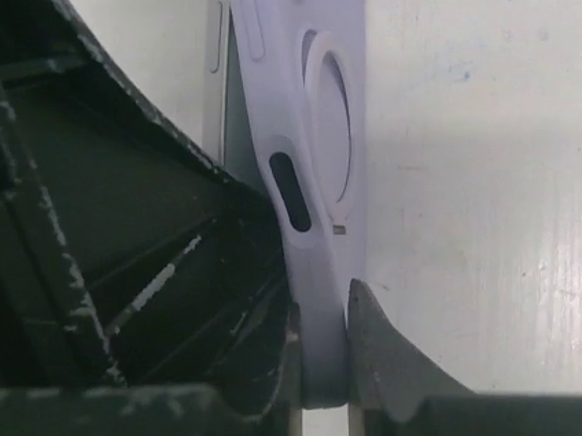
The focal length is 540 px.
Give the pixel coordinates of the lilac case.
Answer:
(321,99)

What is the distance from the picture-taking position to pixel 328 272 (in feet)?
0.411

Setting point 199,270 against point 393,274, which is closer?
point 199,270

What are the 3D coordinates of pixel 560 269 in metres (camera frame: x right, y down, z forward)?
(0.086, 0.016, 0.163)

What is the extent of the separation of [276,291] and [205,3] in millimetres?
135

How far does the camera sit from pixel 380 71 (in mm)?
188

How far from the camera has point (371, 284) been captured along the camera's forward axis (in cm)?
18.4

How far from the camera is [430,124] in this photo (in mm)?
181

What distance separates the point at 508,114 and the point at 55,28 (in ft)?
0.463

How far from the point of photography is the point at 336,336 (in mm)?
126

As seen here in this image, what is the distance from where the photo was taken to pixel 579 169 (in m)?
0.163

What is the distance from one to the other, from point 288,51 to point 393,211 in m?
0.081

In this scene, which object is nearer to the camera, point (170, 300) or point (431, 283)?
point (170, 300)

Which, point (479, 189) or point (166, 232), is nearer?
point (166, 232)

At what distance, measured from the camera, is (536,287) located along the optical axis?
0.166 metres

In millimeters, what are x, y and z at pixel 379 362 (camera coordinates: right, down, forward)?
(15, 24, 87)

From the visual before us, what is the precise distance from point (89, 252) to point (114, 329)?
13 millimetres

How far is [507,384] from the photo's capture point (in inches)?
6.58
